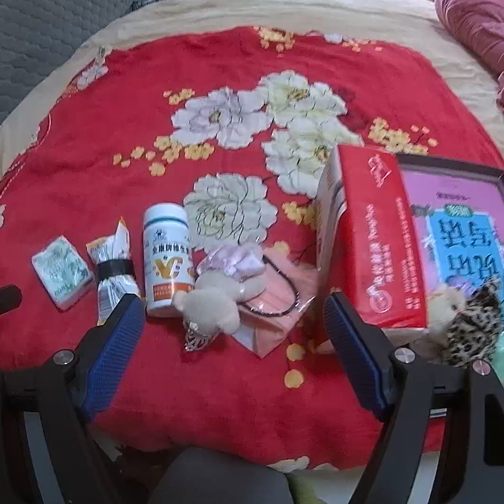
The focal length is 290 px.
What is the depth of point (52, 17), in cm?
65.0
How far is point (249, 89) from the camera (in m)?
0.47
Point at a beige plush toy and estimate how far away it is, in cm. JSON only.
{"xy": [213, 302], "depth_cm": 22.1}
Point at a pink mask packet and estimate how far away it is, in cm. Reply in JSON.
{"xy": [277, 309], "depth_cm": 24.0}
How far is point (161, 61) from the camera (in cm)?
56.6
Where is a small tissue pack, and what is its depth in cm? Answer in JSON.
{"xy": [60, 269], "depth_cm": 28.2}
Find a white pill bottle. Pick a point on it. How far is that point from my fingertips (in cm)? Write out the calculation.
Where the fingertips would meet: at (238, 299), depth ~ 12.9 cm
White pill bottle: at (164, 263), depth ~ 26.0 cm
Forward = object depth - fingertip depth = 26.0 - 12.9 = 13.1 cm
Right of the fingertips ~ -6.7 cm
Down from the fingertips ~ 0.4 cm
Distance = sqrt(forward**2 + right**2 + down**2) = sqrt(13.1**2 + (-6.7)**2 + 0.4**2) = 14.7 cm
